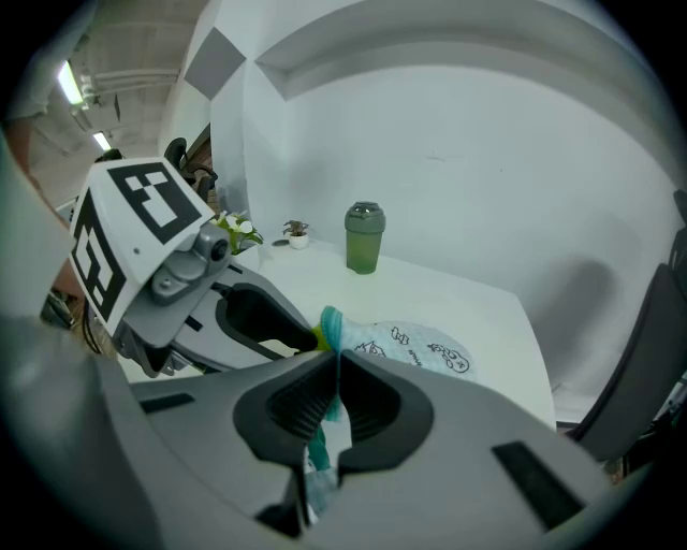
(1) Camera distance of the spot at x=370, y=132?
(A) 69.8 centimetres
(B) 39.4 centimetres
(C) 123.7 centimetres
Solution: (B)
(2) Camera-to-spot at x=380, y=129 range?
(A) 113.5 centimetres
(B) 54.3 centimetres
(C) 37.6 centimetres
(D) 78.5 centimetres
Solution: (C)
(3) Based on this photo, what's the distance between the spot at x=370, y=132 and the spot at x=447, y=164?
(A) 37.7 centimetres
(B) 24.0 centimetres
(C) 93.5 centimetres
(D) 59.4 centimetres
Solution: (B)
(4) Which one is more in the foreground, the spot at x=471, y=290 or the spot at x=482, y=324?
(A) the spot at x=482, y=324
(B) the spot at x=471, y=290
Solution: (A)
